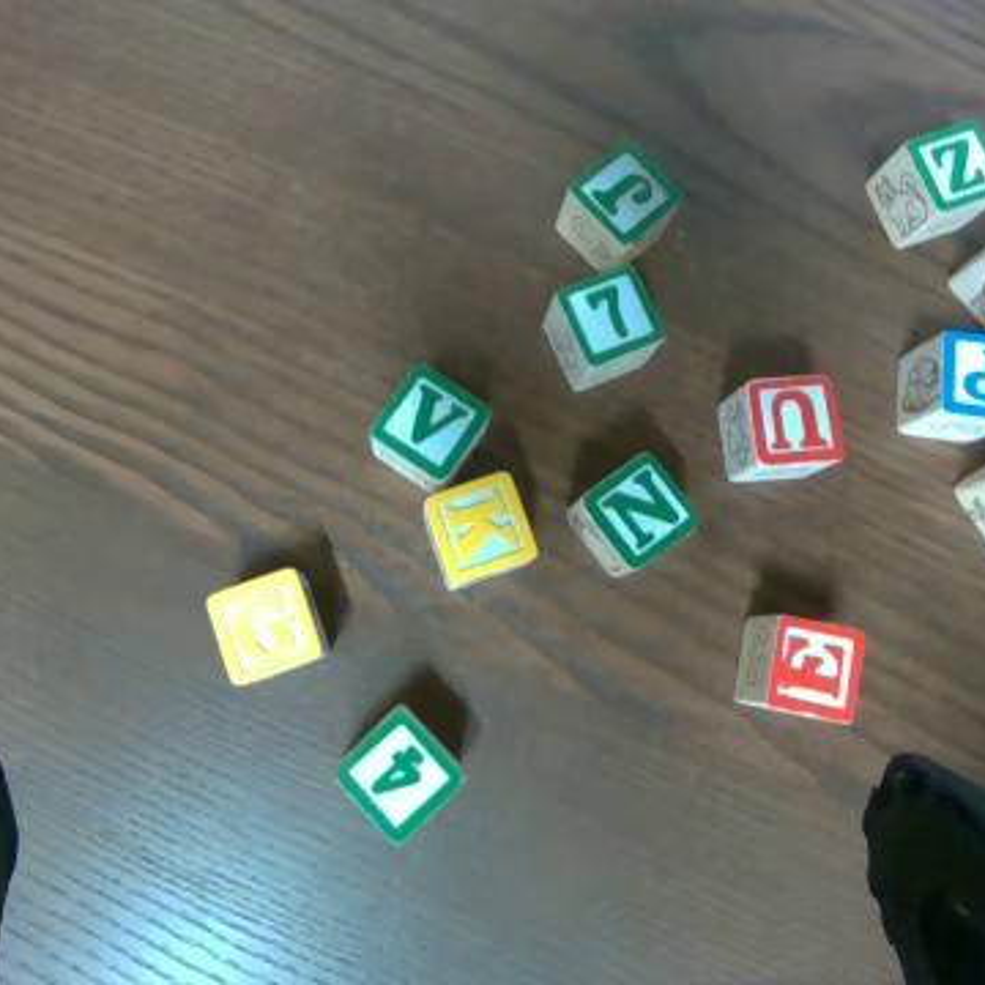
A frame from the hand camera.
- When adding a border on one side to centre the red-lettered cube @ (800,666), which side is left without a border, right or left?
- Left.
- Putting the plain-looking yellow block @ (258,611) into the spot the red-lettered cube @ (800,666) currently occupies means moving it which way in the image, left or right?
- Right.
